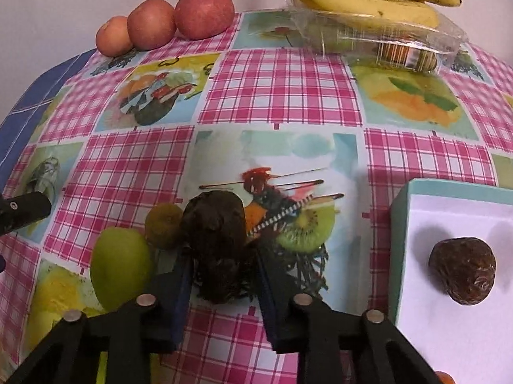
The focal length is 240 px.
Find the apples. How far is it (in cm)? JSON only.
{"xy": [204, 12], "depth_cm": 22.1}
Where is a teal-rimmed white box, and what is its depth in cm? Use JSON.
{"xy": [400, 236], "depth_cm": 8.6}
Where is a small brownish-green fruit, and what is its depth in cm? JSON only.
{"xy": [164, 224], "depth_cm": 12.5}
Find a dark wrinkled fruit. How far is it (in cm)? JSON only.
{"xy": [217, 236], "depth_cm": 10.3}
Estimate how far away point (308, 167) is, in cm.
13.8
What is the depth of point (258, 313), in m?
0.109
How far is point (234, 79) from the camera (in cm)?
19.1
